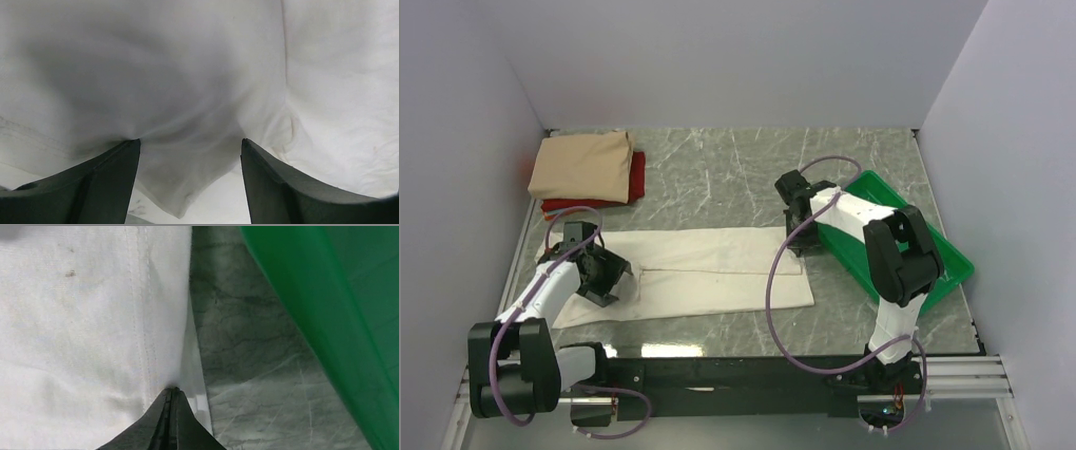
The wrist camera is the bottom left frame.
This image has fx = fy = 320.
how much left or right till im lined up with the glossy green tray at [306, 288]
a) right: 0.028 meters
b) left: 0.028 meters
a
